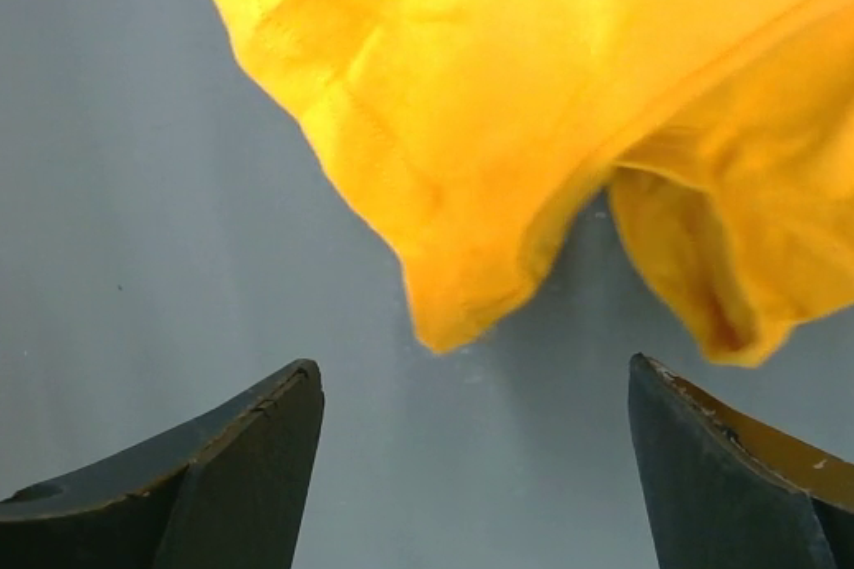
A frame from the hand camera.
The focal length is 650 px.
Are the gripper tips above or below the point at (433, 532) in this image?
Above.

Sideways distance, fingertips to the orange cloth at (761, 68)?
2.4 in right.

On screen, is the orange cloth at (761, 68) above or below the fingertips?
Above.

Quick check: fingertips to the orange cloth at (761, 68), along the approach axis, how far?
~1.6 in.

